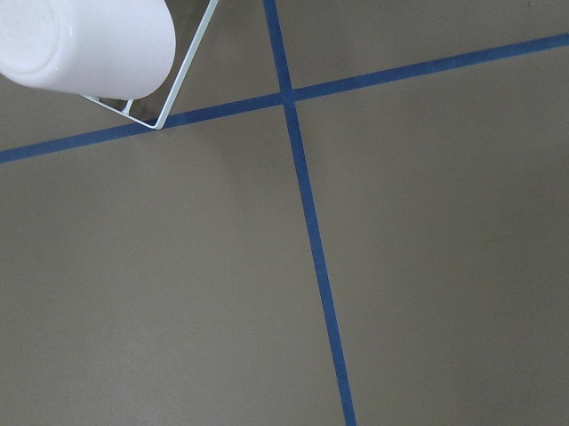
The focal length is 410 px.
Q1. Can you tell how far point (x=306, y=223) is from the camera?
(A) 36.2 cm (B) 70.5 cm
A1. (A) 36.2 cm

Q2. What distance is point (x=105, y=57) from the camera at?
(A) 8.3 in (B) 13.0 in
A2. (A) 8.3 in

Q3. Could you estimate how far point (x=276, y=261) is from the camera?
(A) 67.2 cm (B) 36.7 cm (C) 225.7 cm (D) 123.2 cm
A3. (B) 36.7 cm

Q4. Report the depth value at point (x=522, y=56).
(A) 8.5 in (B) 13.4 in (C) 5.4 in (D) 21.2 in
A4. (B) 13.4 in

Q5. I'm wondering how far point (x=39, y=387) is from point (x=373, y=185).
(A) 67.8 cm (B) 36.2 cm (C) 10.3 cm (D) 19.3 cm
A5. (B) 36.2 cm

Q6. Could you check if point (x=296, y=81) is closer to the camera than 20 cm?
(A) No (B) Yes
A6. (A) No

